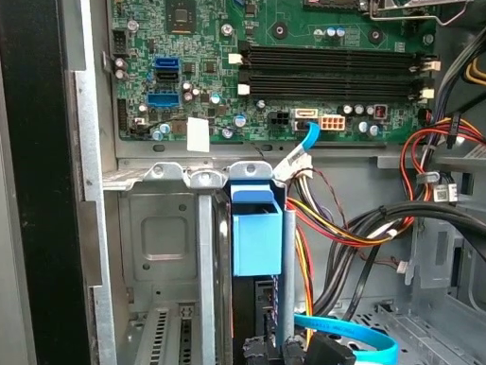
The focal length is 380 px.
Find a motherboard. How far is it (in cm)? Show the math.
Pixel: (260, 62)
Edge pixels: (113, 66), (435, 66)
Size in the image = 435 - 113 = 322 px
Real size ≈ 23.8 cm
Depth = focal length · real size / size in the image = 380 · 23.8 / 322 = 28.1 cm
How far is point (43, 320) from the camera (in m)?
0.133
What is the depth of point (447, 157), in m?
0.279
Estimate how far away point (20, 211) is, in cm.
12.5
